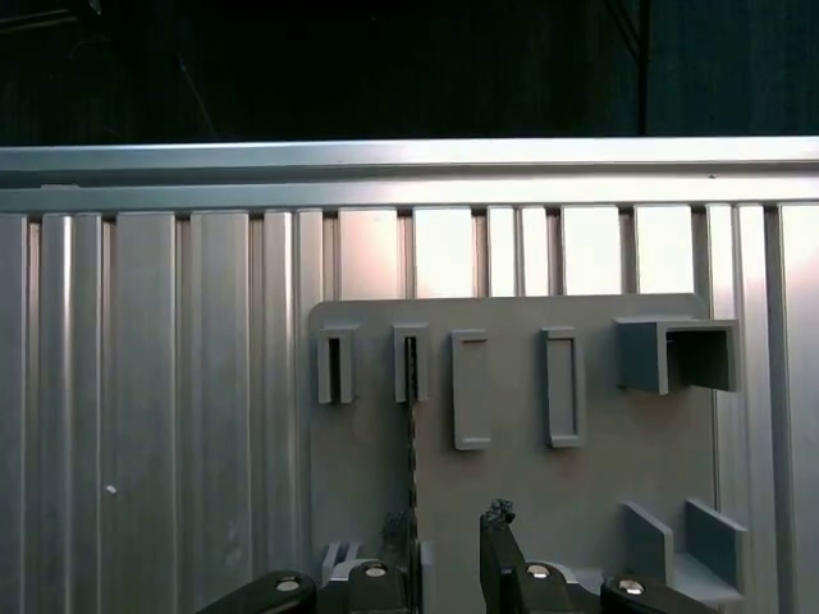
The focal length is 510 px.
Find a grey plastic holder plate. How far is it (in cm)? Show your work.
Pixel: (527, 418)
Edge pixels: (311, 459), (714, 450)
Apparent size = sqrt((714 - 311)**2 + (459 - 450)**2) = 403 px
True size ~ 21.0 cm
Distance = focal length * true size / apparent size = 510 * 21.0 / 403 = 26.6 cm
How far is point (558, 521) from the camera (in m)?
0.260
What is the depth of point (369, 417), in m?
0.260
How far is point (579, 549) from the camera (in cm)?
25.9
